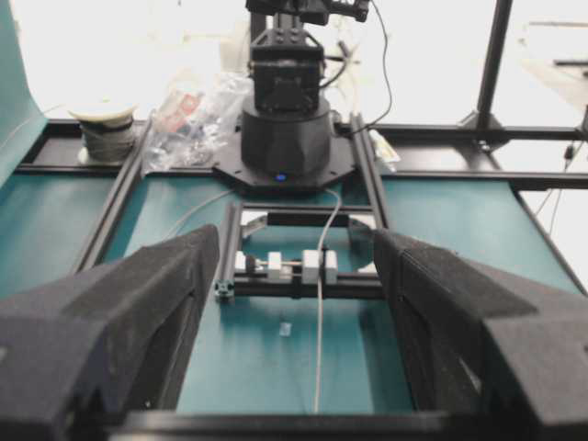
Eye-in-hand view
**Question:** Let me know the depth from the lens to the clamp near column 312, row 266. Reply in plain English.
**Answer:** Estimated at 55.9 cm.

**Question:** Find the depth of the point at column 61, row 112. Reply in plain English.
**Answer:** It's roughly 100.7 cm from the lens.

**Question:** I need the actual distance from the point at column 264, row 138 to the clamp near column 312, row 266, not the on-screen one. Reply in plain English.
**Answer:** They're about 25.3 cm apart.

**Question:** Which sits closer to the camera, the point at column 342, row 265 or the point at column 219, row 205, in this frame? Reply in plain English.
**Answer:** Should be the point at column 342, row 265.

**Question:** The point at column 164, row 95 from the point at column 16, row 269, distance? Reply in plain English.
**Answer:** I'd say 43.2 cm.

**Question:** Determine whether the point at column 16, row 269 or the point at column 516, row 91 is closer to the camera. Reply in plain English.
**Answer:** Closer: the point at column 16, row 269

